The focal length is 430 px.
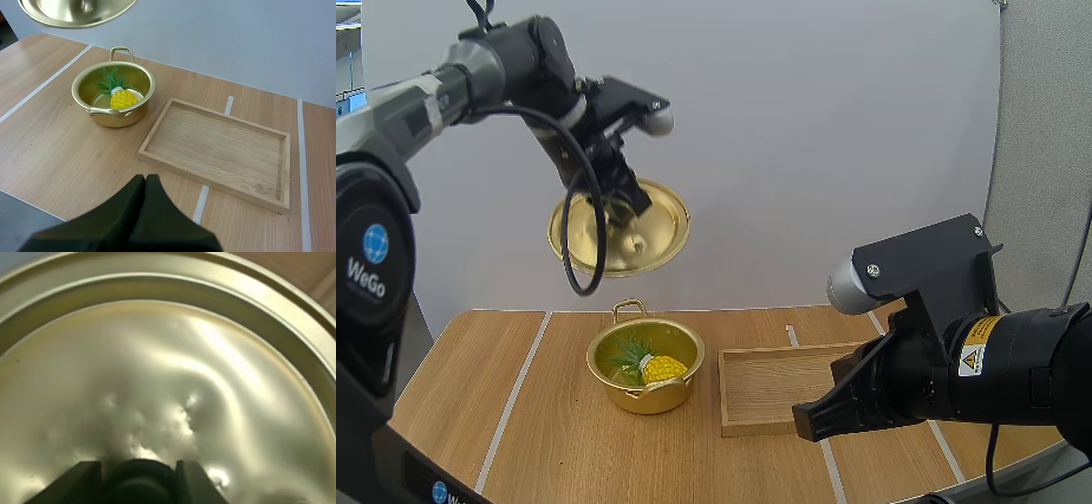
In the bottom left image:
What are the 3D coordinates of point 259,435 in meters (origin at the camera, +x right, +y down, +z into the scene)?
(0.031, 0.019, 0.141)

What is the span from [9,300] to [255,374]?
0.085m

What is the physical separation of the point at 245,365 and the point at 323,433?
35 millimetres

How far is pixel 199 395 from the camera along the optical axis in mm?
144

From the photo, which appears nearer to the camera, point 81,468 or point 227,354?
point 81,468

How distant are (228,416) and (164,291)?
0.155 ft

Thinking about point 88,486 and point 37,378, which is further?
point 37,378

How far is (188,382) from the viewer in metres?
0.144

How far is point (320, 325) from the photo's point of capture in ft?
0.437

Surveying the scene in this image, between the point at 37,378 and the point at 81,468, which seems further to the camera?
the point at 37,378

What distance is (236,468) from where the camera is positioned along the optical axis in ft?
0.463

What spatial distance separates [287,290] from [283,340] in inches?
0.64

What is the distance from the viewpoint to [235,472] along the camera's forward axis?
0.141 metres

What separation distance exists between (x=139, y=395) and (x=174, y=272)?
0.043 metres

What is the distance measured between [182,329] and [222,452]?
44mm

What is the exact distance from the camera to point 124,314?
0.477ft

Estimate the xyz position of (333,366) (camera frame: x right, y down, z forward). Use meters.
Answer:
(0.053, -0.004, 0.133)

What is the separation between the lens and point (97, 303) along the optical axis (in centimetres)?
14.6

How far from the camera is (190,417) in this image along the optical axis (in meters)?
0.143

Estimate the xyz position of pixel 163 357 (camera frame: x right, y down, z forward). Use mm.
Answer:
(-1, -7, 145)

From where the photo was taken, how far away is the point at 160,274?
13.8cm
